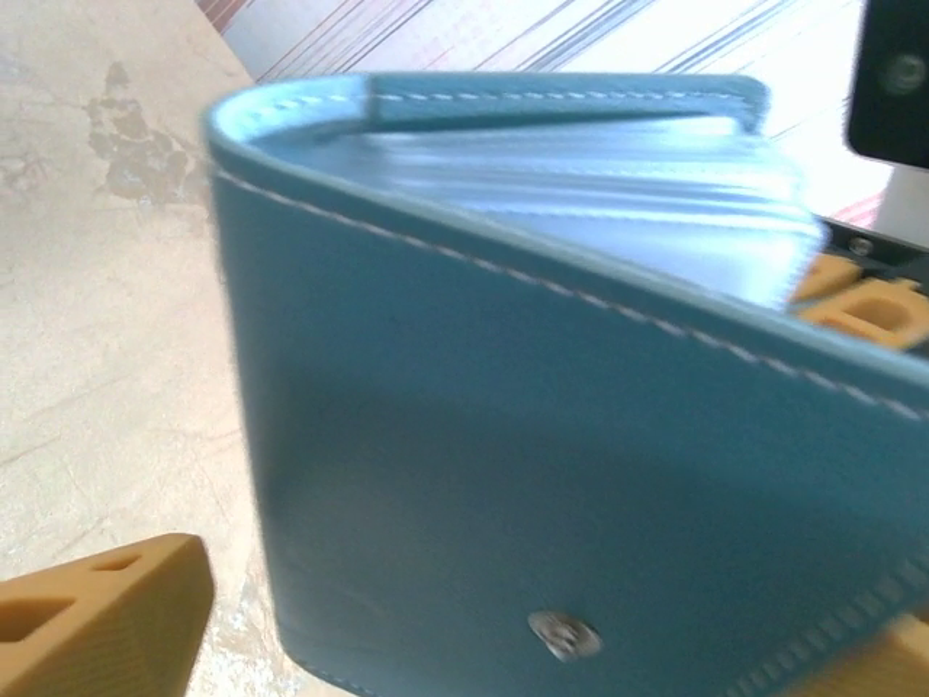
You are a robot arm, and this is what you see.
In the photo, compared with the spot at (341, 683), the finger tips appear higher.
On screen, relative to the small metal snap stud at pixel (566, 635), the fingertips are higher.
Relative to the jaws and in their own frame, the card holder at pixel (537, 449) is 8mm right, 33mm up and 16mm back.
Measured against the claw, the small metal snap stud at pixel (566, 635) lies right.
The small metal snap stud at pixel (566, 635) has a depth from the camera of 79mm.
